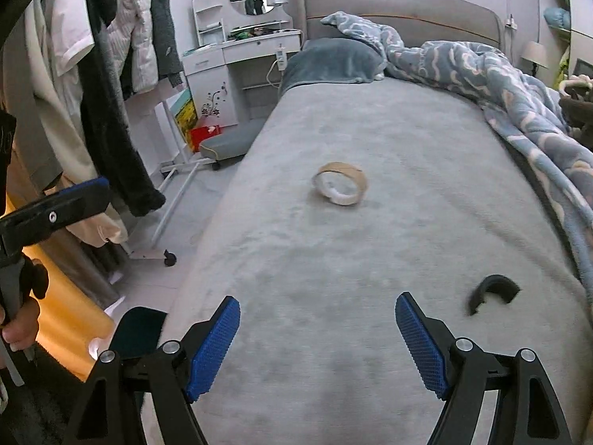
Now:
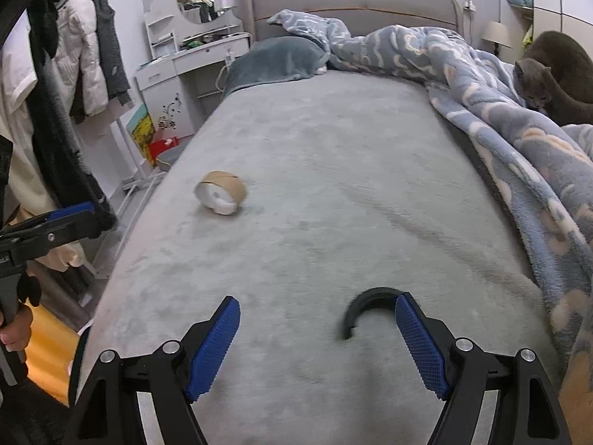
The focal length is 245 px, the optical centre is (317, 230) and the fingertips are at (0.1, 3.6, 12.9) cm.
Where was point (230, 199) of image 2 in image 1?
[356, 191]
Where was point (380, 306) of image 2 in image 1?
[493, 290]
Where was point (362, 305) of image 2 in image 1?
[486, 287]
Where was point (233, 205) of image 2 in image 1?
[356, 197]
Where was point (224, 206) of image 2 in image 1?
[343, 197]
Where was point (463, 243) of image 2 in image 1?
[535, 248]
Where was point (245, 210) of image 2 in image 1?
[361, 203]
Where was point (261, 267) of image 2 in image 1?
[394, 255]
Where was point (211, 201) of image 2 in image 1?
[326, 190]
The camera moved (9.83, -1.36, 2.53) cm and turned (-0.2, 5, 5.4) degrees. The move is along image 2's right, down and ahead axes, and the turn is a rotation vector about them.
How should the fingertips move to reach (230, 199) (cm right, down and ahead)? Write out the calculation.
In image 1: (356, 191)
Lens distortion: small
With the camera's turn undone = (356, 191) rotated by (0.2, -5, -5.4) degrees = (331, 188)
Shift in x = 331 - 230 = 101 px
Pixels from centre = 331 - 317 = 14 px
Depth = (focal length * move right - pixels from centre * move ahead) / shift = (245 * 9.83 - 14 * 2.53) / 101 = (2408.35 - 35.42) / 101 = 2372.93 / 101 = 23.5 cm
Right of the camera ≈ -8.8 cm
Down from the camera ≈ -3.1 cm
From the fingertips = (right, down, depth) - fingertips = (-8.8, -3.1, 23.5) - (0.1, 3.6, 12.9) = (-8.9, -6.7, 10.6) cm
If I closed now, would that point be between the fingertips? no
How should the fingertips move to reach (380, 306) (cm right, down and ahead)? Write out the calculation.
In image 1: (493, 290)
Lens distortion: too large to triangulate
Depth by eye ≈ 16.2 cm
Right of the camera ≈ 4.4 cm
Down from the camera ≈ 5.3 cm
From the fingertips = (right, down, depth) - fingertips = (4.4, 5.3, 16.2) - (0.1, 3.6, 12.9) = (4.3, 1.7, 3.3) cm
If I closed now, would that point be between the fingertips? no
